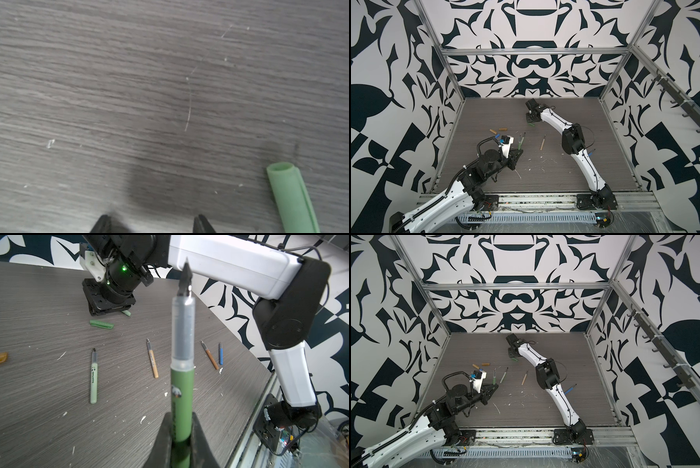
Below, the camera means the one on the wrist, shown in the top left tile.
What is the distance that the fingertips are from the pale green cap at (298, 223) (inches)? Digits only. 3.0
